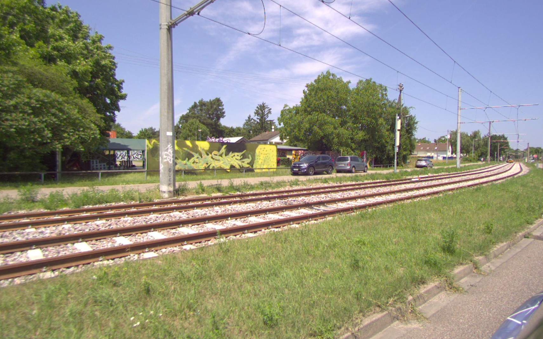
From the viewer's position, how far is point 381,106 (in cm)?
4375

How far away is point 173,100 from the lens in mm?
11201

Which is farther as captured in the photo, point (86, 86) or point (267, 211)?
point (86, 86)

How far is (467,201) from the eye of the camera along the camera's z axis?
351 inches

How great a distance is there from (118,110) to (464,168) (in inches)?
1539

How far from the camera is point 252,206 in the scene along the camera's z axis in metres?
9.66

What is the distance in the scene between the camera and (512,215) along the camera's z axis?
785 cm

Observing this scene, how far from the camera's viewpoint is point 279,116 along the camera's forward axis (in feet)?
162

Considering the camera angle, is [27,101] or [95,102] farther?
[95,102]

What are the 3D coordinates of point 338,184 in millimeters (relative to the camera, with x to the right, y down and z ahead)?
(3662, 789, 17359)

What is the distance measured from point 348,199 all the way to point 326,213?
355 centimetres

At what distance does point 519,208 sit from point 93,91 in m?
30.5

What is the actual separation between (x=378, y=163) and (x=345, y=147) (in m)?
7.47

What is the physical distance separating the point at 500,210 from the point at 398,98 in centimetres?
4098

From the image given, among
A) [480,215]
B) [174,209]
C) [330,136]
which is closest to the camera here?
[480,215]

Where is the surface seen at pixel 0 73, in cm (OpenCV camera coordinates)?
(-1269, -434, 1437)

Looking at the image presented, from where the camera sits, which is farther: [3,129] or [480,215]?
[3,129]

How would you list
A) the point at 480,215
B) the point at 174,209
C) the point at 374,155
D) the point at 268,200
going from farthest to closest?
1. the point at 374,155
2. the point at 268,200
3. the point at 174,209
4. the point at 480,215

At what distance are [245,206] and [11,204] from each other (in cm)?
641

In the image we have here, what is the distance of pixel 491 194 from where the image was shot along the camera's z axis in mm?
10818

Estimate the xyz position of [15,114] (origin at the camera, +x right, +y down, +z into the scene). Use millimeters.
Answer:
(-11211, -2304, 13512)

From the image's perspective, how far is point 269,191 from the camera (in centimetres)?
1311

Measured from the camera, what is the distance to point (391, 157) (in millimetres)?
45975
